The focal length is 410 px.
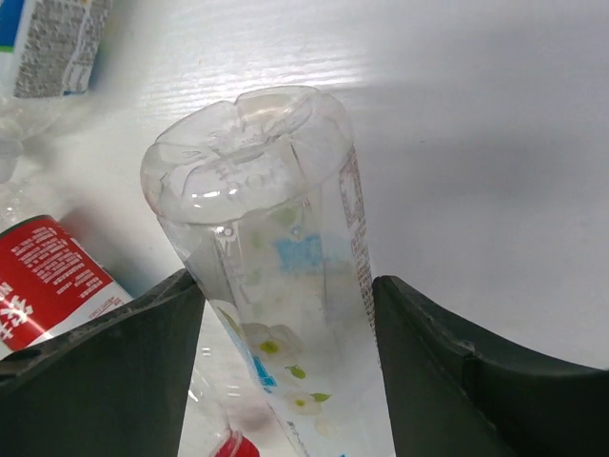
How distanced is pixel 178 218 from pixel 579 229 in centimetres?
19.3

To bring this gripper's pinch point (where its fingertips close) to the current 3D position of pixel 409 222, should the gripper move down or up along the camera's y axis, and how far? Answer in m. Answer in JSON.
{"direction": "up", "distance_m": 0.021}

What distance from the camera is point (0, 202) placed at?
8.27 inches

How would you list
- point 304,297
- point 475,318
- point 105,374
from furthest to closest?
1. point 475,318
2. point 304,297
3. point 105,374

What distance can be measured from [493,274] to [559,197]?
0.05 meters

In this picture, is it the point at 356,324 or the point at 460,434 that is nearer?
the point at 460,434

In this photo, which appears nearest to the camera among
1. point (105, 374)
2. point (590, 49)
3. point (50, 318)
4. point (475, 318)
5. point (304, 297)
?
point (105, 374)

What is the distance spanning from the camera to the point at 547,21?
176 millimetres

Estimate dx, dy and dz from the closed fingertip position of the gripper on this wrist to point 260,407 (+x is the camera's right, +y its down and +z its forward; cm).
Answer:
(-2.3, 10.0, 11.9)

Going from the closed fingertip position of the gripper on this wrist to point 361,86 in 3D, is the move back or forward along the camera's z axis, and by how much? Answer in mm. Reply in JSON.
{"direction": "forward", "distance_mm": 48}

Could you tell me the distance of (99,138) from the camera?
22.8cm

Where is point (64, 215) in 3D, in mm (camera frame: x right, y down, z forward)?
(-149, -8, 249)

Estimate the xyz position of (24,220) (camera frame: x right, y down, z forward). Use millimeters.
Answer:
(-150, -4, 214)

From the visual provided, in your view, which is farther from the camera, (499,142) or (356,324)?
(499,142)

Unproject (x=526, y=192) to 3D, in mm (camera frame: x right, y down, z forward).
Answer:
(107, -17, 200)

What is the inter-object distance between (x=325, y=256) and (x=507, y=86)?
5.22 inches

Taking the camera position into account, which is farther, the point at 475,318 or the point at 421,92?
the point at 475,318

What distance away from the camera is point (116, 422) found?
0.245 feet

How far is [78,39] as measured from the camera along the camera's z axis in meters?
0.18

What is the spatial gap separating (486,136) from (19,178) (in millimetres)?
267

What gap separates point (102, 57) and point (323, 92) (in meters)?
0.12

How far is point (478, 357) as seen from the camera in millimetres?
70

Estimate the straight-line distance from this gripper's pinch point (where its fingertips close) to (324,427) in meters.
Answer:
0.06

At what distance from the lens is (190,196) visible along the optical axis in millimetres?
104

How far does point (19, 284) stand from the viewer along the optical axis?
0.656 ft

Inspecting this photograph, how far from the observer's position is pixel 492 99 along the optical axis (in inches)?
7.46

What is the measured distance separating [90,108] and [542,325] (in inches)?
10.72
